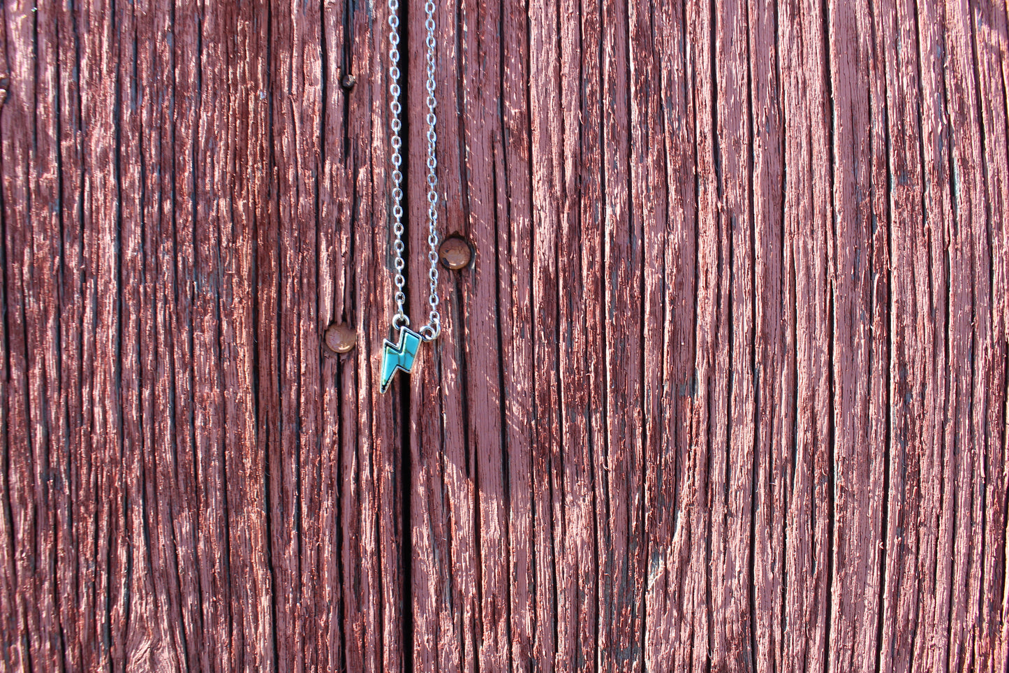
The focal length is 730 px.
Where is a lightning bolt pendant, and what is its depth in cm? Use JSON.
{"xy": [398, 356], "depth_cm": 16.0}
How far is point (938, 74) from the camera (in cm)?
17.6
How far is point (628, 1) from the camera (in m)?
0.171
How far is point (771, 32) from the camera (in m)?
0.174
